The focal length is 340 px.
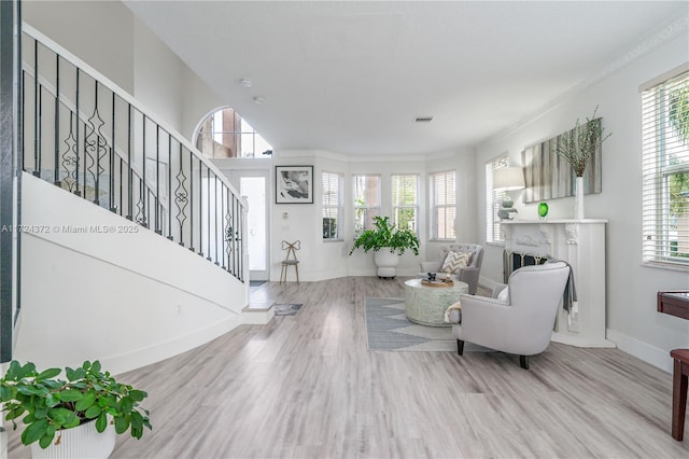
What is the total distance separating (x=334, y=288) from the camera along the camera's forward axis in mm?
6391

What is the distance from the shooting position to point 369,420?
2.08 metres

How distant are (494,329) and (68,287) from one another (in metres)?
3.33

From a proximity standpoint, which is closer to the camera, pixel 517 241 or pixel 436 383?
pixel 436 383

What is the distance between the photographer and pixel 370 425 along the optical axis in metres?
2.03

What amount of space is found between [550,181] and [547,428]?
3176 mm

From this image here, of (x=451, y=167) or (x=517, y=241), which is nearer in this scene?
(x=517, y=241)

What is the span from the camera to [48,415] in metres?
1.45

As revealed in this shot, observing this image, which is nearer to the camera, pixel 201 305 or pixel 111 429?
pixel 111 429

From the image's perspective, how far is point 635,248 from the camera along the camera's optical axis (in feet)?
10.0

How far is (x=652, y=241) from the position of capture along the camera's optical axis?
291 cm

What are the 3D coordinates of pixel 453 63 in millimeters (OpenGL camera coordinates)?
(1041, 1585, -3250)

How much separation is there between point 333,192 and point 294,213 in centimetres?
104

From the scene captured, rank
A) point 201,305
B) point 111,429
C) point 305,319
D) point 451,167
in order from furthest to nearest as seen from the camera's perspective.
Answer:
point 451,167 → point 305,319 → point 201,305 → point 111,429

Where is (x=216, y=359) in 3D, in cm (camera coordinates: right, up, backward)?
(-114, -116, -305)

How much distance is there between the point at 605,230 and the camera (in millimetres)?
3406

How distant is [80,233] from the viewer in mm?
2496

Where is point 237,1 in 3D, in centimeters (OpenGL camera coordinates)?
(-74, 158, -237)

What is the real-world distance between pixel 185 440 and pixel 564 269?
117 inches

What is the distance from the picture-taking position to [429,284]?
418 centimetres

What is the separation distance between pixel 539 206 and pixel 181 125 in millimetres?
6897

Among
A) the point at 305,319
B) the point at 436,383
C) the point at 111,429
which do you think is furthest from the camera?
the point at 305,319

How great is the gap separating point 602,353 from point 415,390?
6.49ft
